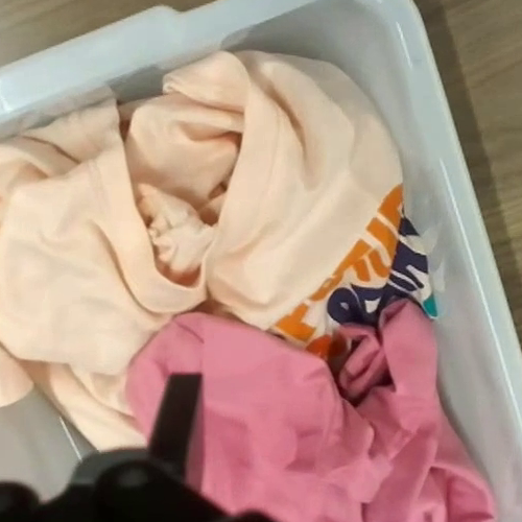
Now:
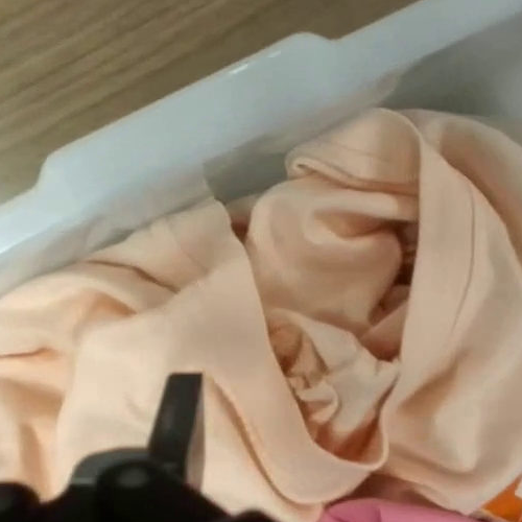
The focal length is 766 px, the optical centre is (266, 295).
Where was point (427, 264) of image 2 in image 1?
[242, 166]
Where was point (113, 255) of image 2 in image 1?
[40, 134]
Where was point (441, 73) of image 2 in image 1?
[261, 36]
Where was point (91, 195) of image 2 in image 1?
[18, 102]
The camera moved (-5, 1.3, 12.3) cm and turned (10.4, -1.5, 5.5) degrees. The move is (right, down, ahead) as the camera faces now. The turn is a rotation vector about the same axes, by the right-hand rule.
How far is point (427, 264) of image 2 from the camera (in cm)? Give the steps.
Match in image 1: (242, 166)
Lens distortion: small
With the camera's turn undone = (242, 166) rotated by (-10.4, 1.5, -5.5) degrees = (257, 308)
Shift in x = 257 − 427 = -170 px
Pixels from centre = 257 − 266 = -9 px
Depth = (focal length × move right − pixels from centre × move ahead) / shift = (766 × (-5) − (-9) × 12.3) / (-170) = (-3830 − (-110.7)) / (-170) = -3719.3 / (-170) = 21.9 cm
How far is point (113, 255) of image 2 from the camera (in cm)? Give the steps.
Match in image 1: (40, 134)
Lens distortion: small
With the camera's turn undone = (40, 134) rotated by (-10.4, 1.5, -5.5) degrees = (58, 297)
Shift in x = 58 − 113 = -55 px
Pixels from centre = 58 − 266 = -208 px
Depth = (focal length × move right − pixels from centre × move ahead) / shift = (766 × (-5) − (-208) × 12.3) / (-55) = (-3830 − (-2558.4)) / (-55) = -1271.6 / (-55) = 23.1 cm
